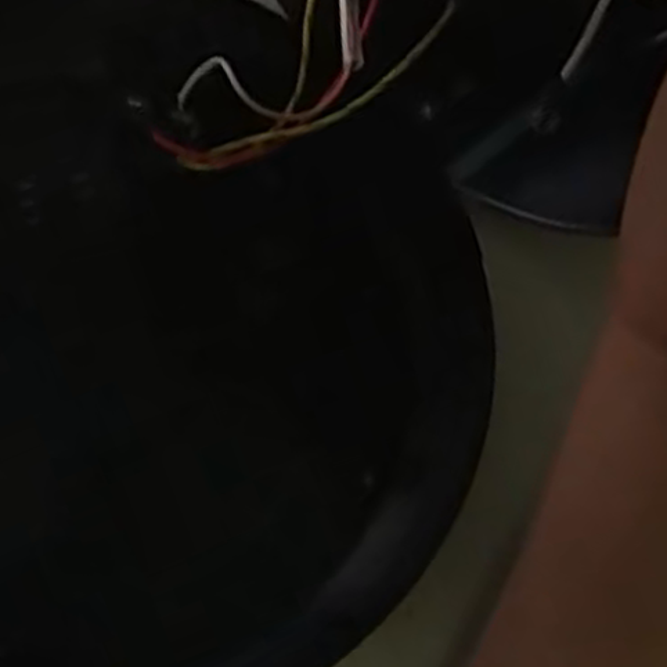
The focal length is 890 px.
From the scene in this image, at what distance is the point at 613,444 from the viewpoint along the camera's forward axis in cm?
21.9

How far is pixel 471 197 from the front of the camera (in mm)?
339

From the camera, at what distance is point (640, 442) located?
0.711ft

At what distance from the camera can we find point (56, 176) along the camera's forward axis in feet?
1.048

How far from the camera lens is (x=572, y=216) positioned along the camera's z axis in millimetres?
316

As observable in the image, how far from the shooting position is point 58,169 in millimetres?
320

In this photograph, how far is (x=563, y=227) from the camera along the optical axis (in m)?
0.316

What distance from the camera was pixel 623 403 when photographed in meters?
0.219

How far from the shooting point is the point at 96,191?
32.3cm
